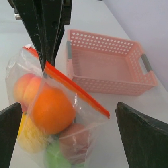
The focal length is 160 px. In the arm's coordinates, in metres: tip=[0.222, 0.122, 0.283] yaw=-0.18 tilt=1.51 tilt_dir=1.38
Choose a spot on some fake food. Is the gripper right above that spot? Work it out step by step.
Fake food: at (51, 109)
Going straight down, the gripper lands at: (41, 162)
Gap right in the image ≈ -0.012 m, ignoring height (the point only appears right of the landing spot because of the viewpoint)
Gap up in the image ≈ 0.019 m
Image right, in the arm's axes = (cos(yaw), sin(yaw)) = (cos(-0.18), sin(-0.18)) = (0.984, -0.179)
Image up, in the arm's axes = (-sin(yaw), cos(yaw)) = (0.179, 0.984)
Move = gap right × image right + gap up × image up = -0.012 × (0.984, -0.179) + 0.019 × (0.179, 0.984) = (-0.008, 0.021) m
Goal = tip + move = (0.222, 0.122) + (-0.008, 0.021) = (0.214, 0.143) m
Distance to move = √((-0.008)² + 0.021²) = 0.022 m
Lined up (within 0.02 m)? 0.022 ≥ 0.02, so no
